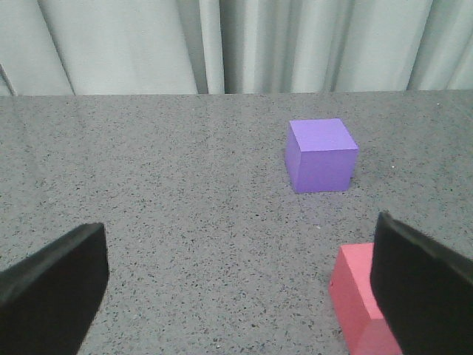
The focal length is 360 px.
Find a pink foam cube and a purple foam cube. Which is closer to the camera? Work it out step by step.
Pink foam cube: at (368, 336), depth ≈ 24.7 cm
Purple foam cube: at (321, 148), depth ≈ 37.8 cm
Depths: 24.7 < 37.8
Answer: pink foam cube
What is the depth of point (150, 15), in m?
0.520
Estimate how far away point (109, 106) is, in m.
0.557
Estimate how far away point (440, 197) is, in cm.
40.8
